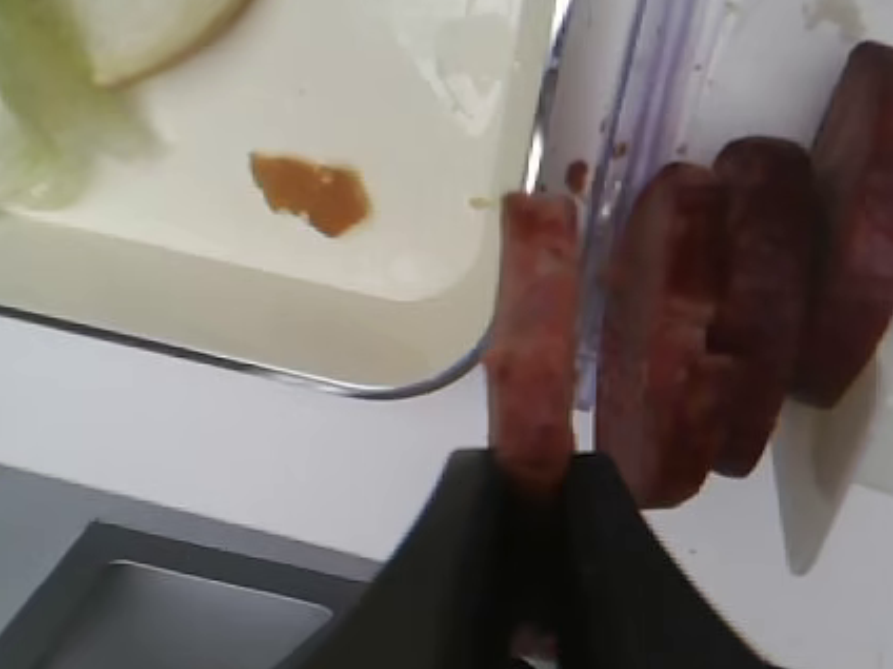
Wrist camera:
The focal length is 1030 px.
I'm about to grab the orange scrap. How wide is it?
0.012 m
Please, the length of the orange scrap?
0.025 m
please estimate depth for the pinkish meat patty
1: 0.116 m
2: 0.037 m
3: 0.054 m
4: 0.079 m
1
